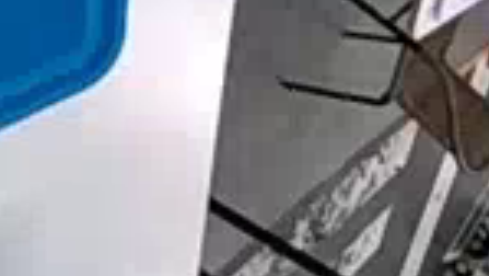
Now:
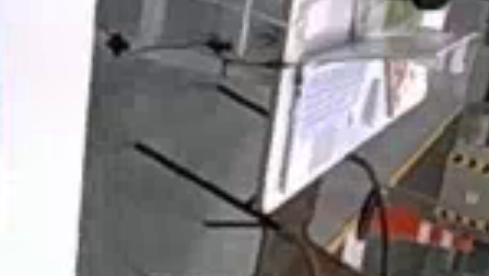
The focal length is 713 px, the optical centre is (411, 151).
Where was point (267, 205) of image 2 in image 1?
[417, 29]
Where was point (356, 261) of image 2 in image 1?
[483, 87]
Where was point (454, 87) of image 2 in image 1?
out of view
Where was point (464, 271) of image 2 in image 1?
out of view
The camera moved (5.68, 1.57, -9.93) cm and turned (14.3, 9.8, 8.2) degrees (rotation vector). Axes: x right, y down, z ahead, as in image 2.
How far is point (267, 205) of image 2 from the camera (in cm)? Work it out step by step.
In image 1: (417, 29)
Lens distortion: small
Corrected for the turn = (417, 29) rotated by (-14.3, -9.8, -8.2) degrees = (290, 217)
Shift in x = 290 − 267 = 23 px
Pixels from centre = 290 − 411 = -121 px
Depth = (focal length × move right − pixels from centre × move ahead) / shift = (713 × 5.68 − (-121) × (-9.93)) / 23 = (4049.84 − 1201.53) / 23 = 2848.31 / 23 = 123.8 cm
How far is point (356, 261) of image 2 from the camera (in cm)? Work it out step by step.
In image 1: (483, 87)
Lens distortion: small
Corrected for the turn = (483, 87) rotated by (-14.3, -9.8, -8.2) degrees = (364, 265)
Shift in x = 364 − 356 = 8 px, too small to triangulate
Depth by eye ≈ 542.5 cm
